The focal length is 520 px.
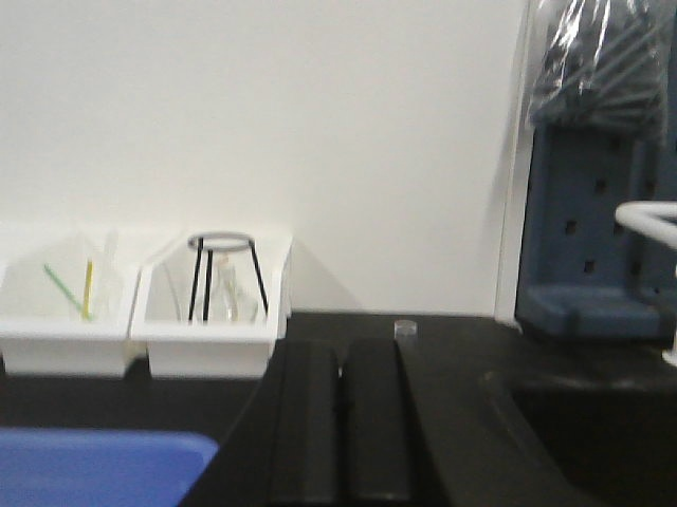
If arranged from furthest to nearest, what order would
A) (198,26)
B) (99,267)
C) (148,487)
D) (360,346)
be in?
(99,267), (198,26), (148,487), (360,346)

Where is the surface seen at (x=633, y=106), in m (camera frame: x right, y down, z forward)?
(0.367, -0.165, 0.656)

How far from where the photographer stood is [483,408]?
54.2 cm

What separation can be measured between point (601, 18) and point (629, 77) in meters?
0.08

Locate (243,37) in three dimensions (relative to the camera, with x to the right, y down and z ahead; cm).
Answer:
(-12.6, -27.2, 71.2)

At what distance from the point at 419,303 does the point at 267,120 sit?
1.158 feet

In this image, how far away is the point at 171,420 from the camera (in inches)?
19.79

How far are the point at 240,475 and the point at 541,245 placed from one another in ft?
2.46

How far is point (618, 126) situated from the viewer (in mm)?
667

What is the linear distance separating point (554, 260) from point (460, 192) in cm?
16.6

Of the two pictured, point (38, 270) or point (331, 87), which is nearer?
point (38, 270)

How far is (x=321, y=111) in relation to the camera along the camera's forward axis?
737 mm

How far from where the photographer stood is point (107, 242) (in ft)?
2.48

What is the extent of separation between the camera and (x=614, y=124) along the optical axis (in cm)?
66.4

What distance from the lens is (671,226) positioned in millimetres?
503

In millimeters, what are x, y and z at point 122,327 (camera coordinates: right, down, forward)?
(-225, 94, 553)

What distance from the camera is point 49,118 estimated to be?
73.0 centimetres

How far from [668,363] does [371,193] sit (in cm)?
43.5

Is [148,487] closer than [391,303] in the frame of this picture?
Yes

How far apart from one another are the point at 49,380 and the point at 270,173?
375 mm

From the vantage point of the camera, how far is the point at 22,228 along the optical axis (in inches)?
29.89

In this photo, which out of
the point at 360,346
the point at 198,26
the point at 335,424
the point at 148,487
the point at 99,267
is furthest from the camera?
the point at 99,267

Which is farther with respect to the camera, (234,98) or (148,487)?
(234,98)
